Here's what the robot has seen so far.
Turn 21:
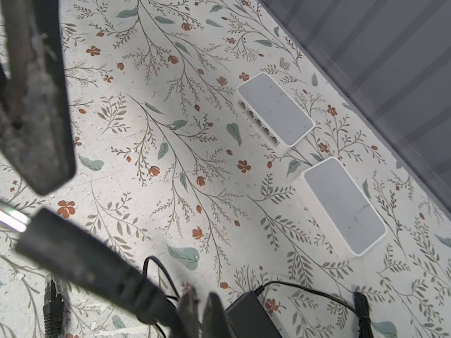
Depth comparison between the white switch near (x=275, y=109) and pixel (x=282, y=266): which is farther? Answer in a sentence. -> Between the white switch near (x=275, y=109) and pixel (x=282, y=266), the one lying at greater depth is the white switch near (x=275, y=109).
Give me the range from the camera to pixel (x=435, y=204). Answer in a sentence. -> Pixel (x=435, y=204) sits 475 mm from the camera.
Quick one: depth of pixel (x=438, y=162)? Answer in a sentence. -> Pixel (x=438, y=162) has a depth from the camera of 490 mm.
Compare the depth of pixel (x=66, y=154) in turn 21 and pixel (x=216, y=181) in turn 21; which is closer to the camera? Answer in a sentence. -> Measured from the camera, the closer of pixel (x=66, y=154) in turn 21 and pixel (x=216, y=181) in turn 21 is pixel (x=66, y=154) in turn 21.
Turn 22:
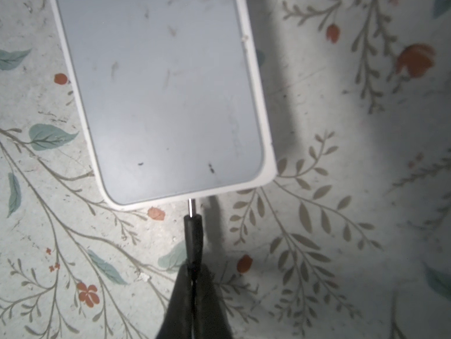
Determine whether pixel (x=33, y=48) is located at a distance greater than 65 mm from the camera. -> yes
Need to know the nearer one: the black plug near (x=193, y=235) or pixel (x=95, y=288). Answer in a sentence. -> Of pixel (x=95, y=288) and the black plug near (x=193, y=235), the one nearer the lens is the black plug near (x=193, y=235).
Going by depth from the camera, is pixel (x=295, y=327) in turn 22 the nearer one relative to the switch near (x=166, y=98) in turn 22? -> no
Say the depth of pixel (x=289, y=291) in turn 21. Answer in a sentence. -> Along the camera's viewing axis, pixel (x=289, y=291) in turn 21 is 336 mm out.
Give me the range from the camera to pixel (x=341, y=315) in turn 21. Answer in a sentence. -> The distance between the lens and pixel (x=341, y=315) in turn 21 is 346 mm.
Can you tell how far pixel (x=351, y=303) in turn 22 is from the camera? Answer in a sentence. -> Pixel (x=351, y=303) in turn 22 is at a depth of 100 mm.
